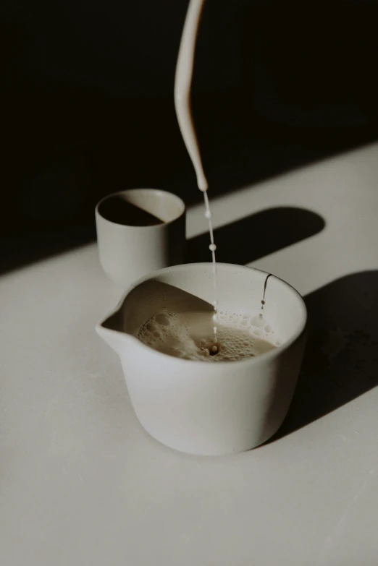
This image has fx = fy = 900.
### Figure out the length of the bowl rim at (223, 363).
about 110 mm

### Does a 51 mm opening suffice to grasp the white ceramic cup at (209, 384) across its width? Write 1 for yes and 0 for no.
0

